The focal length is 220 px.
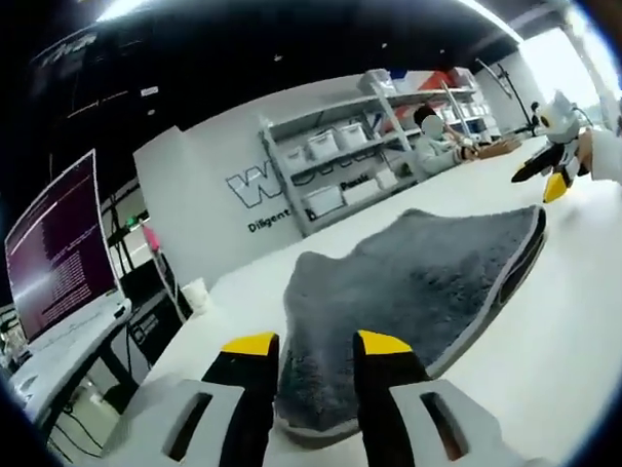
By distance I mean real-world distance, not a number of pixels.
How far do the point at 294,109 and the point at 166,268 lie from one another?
2614mm

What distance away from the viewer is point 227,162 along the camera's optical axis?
2520mm

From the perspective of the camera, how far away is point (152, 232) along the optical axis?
2.06 m

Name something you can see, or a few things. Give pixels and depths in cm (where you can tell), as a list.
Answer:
- white table (568,329)
- grey folded towel (413,279): 22.9 cm
- white cup (195,295): 51.0 cm
- monitor (60,248)
- person (430,135): 156.5 cm

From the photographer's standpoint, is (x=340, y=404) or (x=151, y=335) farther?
(x=151, y=335)

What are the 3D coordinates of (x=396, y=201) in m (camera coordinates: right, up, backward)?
(0.377, 0.142, -0.901)

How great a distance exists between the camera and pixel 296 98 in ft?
8.76

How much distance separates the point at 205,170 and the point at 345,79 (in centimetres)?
253.7

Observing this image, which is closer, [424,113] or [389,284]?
[389,284]

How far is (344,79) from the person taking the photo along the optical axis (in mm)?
2819

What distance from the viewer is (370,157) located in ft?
9.56

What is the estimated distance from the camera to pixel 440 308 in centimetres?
16.4

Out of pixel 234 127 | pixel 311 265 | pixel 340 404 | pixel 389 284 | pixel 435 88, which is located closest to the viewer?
pixel 340 404

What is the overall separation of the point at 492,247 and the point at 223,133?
9.824 ft

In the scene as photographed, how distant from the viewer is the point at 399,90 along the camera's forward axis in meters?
2.42

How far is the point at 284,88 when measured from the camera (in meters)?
2.65

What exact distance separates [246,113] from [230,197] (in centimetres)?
120.1

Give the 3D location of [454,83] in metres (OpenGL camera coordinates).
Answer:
(3.296, 3.513, -3.315)
